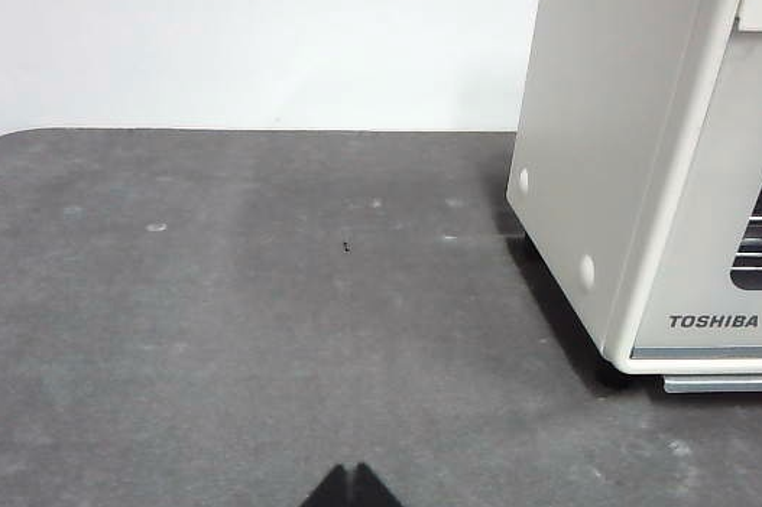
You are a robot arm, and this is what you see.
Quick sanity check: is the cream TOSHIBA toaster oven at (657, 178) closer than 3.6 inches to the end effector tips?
No
